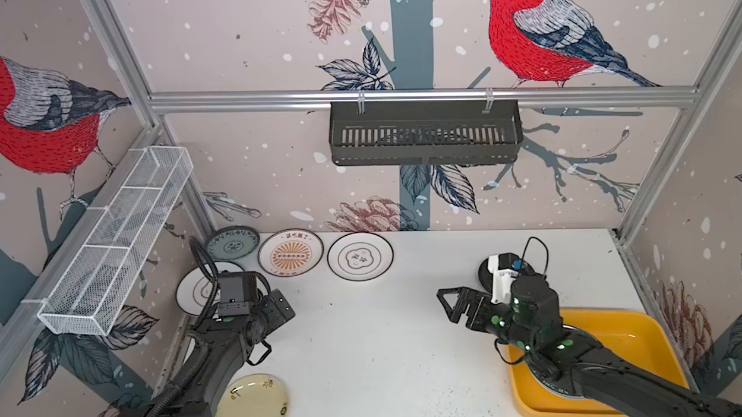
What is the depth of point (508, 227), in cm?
124.4
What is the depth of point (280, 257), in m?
1.18
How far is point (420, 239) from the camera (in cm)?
123.2
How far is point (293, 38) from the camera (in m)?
0.88
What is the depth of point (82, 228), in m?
0.74
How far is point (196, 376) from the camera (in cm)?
52.1
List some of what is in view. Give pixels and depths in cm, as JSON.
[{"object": "white plate brown cloud", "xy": [353, 257], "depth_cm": 116.5}, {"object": "small teal plate", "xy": [230, 242], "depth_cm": 120.8}, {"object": "black hanging wire basket", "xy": [363, 132], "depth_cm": 95.2}, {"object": "orange sunburst plate", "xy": [286, 252], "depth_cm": 118.5}]
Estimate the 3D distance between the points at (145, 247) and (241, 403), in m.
0.37
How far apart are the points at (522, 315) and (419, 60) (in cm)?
59.6
